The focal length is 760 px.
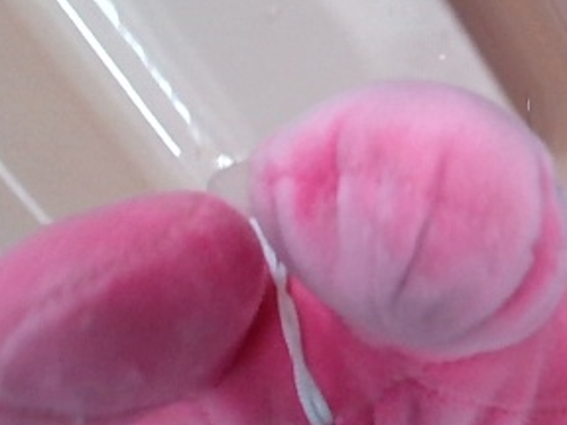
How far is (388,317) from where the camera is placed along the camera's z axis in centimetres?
14.6

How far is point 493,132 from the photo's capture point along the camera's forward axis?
0.149 meters

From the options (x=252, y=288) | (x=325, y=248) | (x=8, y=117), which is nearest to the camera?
(x=325, y=248)

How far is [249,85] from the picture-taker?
1.315ft

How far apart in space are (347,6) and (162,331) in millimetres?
262

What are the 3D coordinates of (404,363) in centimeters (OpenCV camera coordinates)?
(2.5, 3.2, 15.8)

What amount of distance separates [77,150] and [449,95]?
267 millimetres

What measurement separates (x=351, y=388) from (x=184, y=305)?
0.039 m

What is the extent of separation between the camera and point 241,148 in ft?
1.345

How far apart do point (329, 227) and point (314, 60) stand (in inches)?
10.12

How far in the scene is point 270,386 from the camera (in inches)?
6.58

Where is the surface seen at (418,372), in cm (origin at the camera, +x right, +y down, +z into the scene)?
(2.8, 3.4, 15.7)

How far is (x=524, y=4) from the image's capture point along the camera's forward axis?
1.195 ft

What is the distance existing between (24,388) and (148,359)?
2.3 centimetres

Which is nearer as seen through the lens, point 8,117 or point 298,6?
point 8,117

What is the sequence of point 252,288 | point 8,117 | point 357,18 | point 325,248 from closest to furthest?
point 325,248, point 252,288, point 8,117, point 357,18

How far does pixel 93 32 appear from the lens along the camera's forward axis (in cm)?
40.8

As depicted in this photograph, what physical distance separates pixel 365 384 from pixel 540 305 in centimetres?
4.1

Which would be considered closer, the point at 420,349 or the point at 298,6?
the point at 420,349

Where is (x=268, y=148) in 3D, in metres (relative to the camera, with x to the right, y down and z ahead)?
(-0.002, -0.013, 0.158)

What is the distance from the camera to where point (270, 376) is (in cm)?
16.8

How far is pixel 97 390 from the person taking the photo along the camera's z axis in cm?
15.8

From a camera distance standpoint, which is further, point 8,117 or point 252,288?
point 8,117
